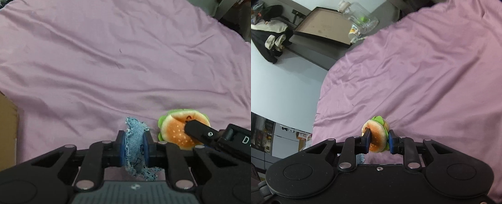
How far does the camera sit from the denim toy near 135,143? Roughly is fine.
5 inches.
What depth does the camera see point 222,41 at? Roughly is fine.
12 inches.
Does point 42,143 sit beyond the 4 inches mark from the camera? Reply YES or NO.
YES.
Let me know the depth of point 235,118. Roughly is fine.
10 inches.
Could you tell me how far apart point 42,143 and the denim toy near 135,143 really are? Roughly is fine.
5 inches.
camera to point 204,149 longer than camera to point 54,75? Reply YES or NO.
NO.
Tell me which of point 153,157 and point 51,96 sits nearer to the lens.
Point 153,157.
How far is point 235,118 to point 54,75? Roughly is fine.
12 inches.
